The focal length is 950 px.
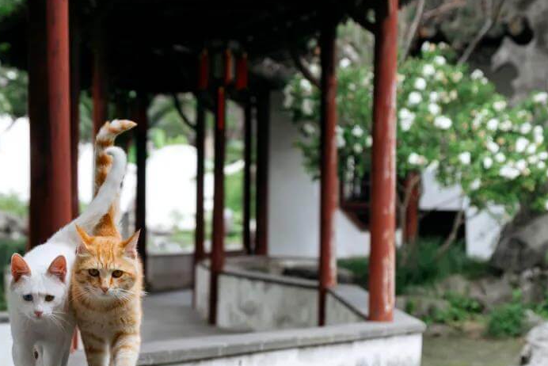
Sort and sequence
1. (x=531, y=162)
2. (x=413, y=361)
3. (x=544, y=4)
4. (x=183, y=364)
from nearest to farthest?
(x=183, y=364), (x=413, y=361), (x=531, y=162), (x=544, y=4)

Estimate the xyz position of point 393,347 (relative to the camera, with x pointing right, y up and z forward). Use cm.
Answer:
(84, -116, 676)

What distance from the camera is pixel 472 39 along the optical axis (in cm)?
1424

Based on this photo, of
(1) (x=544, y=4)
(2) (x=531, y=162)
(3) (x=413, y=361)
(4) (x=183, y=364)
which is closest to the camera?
(4) (x=183, y=364)

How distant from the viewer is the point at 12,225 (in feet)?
80.5

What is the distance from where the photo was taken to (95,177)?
3548 millimetres

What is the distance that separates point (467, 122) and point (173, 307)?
181 inches

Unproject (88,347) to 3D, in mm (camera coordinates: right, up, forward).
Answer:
(-618, -547, 3144)

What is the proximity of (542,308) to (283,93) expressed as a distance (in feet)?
17.2

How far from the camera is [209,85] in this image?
389 inches

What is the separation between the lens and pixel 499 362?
1024 centimetres

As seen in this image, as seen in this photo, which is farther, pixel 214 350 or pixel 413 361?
pixel 413 361

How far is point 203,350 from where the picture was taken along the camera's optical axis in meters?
5.03

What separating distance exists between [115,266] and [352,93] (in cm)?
967

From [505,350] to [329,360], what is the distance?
544 centimetres

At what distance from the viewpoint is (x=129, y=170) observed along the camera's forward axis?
20465 mm

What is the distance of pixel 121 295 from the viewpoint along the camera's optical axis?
9.97 feet

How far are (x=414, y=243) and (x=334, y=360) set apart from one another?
7.23 m

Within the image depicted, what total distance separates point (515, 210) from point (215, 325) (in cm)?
467

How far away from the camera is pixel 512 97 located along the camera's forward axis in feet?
45.4

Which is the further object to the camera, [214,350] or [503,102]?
[503,102]

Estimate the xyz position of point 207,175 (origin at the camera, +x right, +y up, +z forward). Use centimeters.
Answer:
(-186, 21, 2640)

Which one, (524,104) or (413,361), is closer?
(413,361)
